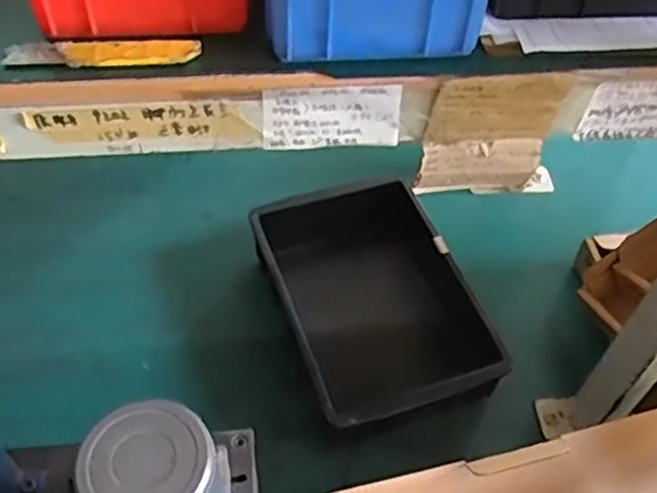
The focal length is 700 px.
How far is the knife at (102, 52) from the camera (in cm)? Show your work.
Edge pixels: (4, 53), (201, 53)
True size across the view ~ 11.2 cm
Size in the image = 201 - 4 = 197 px
Distance from the camera = focal length * true size / size in the image = 700 * 11.2 / 197 = 39.8 cm
